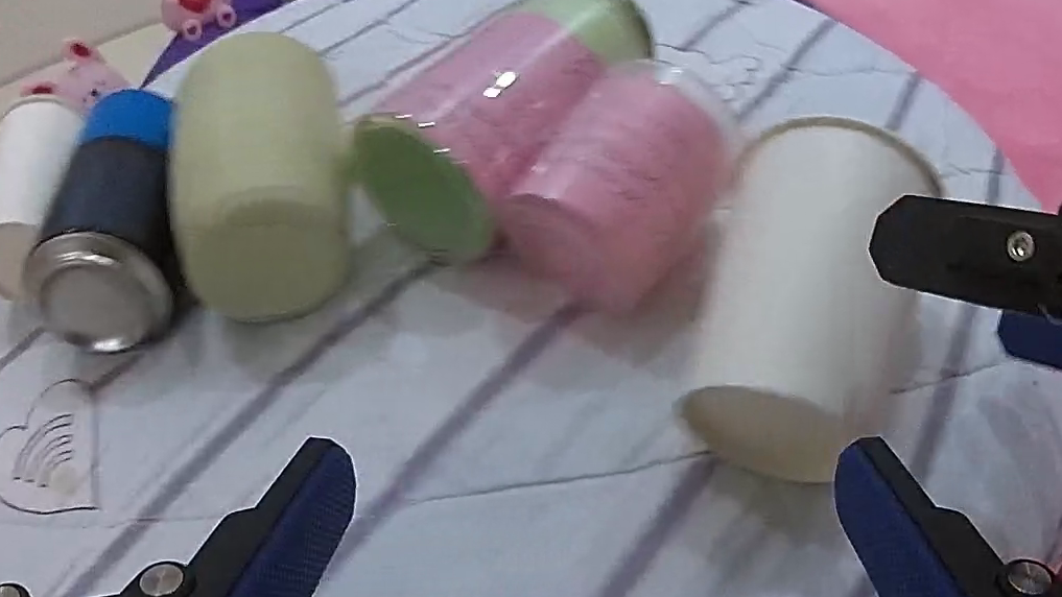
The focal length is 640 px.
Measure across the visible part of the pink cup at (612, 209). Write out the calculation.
True size ≈ 8.1 cm
Edge pixels: (554, 282), (706, 93)
Apparent size = sqrt((706 - 554)^2 + (282 - 93)^2) = 243 px
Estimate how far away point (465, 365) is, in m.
0.203
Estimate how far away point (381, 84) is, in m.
0.332
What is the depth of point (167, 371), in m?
0.197
